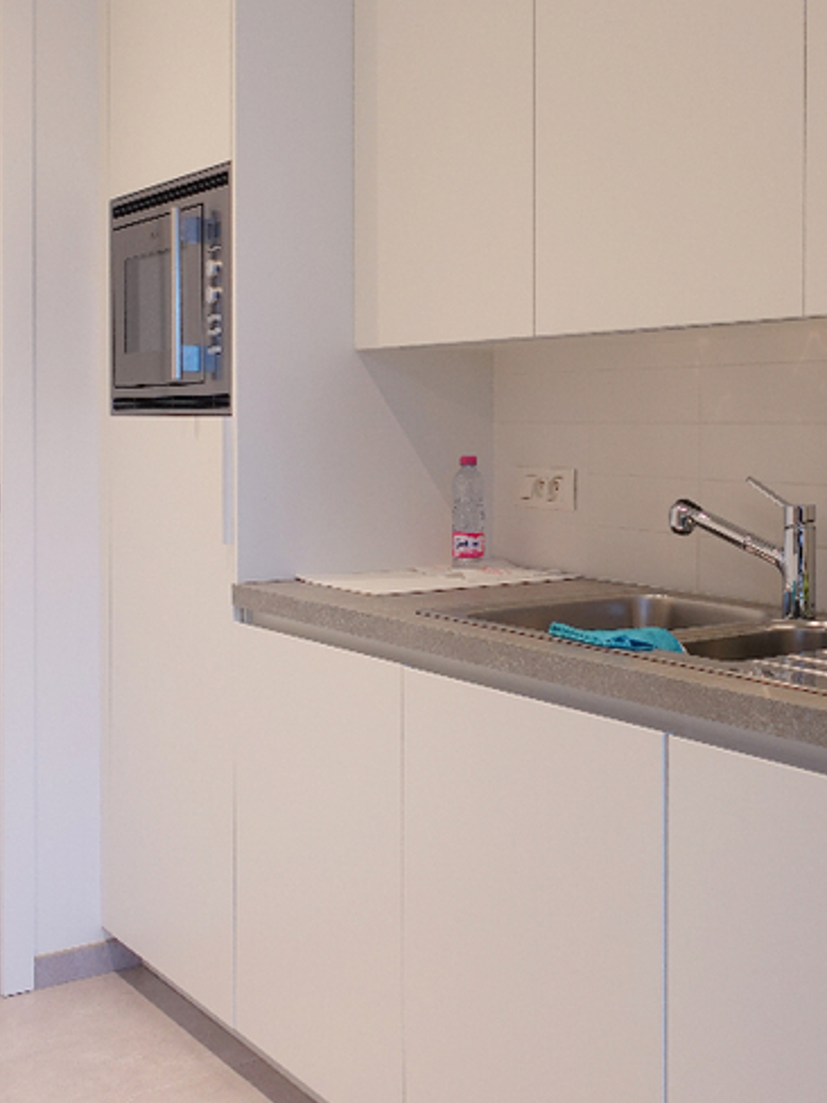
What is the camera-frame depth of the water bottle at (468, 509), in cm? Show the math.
Edges: (468, 454), (468, 561)
True size across the view: about 21.8 cm
Size in the image = 561 - 454 = 107 px
Focal length: about 1360 px
Distance from the camera = focal length * true size / size in the image = 1360 * 21.8 / 107 = 277.1 cm
